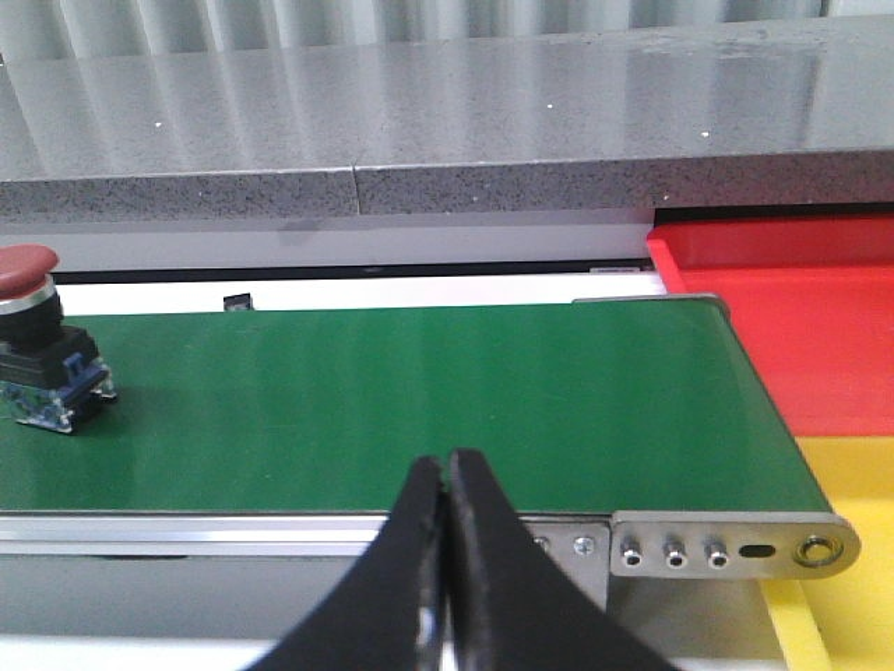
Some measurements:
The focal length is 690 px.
<question>Forward distance along the approach axis, fingertips to the red button at [38, 344]? Measure in cm. Format: JSON</question>
<answer>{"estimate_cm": 16.4}</answer>
<question>Forward distance along the approach axis, fingertips to the yellow tray at [847, 589]? Measure in cm. Format: JSON</question>
<answer>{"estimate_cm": 12.8}</answer>
<question>Forward distance along the approach axis, fingertips to the red tray at [782, 301]? Measure in cm. Format: JSON</question>
<answer>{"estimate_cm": 36.0}</answer>
<question>By how much, and which way, is the yellow tray at [847, 589] off to the side of the gripper? Measure in cm. Format: JSON Count right as positive.</question>
<answer>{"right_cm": 16.0}</answer>
<question>Should you shift left or right to be lined up with the red button at [38, 344]? Format: JSON</question>
<answer>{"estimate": "left"}</answer>
